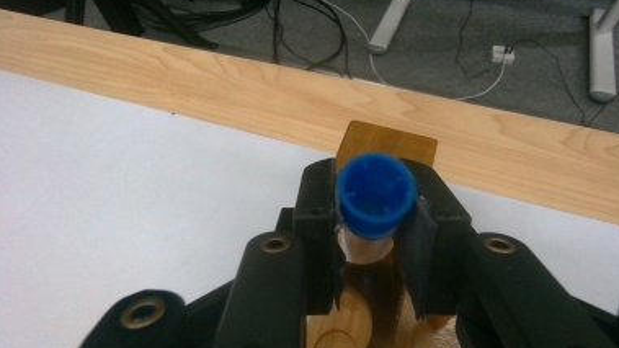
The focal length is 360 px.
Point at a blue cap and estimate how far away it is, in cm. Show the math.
Position in the image: (376, 183)
Opposite edges: (344, 221), (402, 164)
Size in the image = √((402 - 344)² + (221 - 164)²) = 81 px
True size ≈ 1.9 cm
Distance = focal length · true size / size in the image = 360 · 1.9 / 81 = 8.4 cm
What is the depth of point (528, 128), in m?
0.273
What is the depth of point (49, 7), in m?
1.162
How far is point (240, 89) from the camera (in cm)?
31.0
